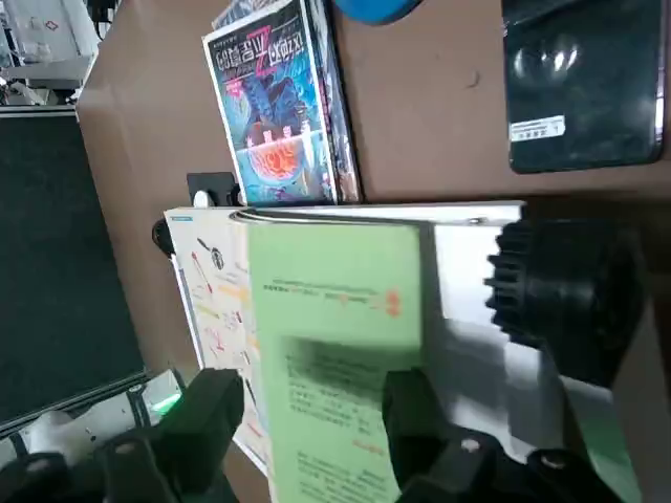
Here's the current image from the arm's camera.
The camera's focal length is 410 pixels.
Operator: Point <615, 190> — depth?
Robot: Approx. 0.211 m
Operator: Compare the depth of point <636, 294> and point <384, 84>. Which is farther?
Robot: Point <384, 84>
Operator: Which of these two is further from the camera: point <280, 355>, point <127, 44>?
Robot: Point <127, 44>
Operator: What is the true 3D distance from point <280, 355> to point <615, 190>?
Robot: Approx. 0.194 m
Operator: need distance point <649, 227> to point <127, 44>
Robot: Approx. 0.978 m
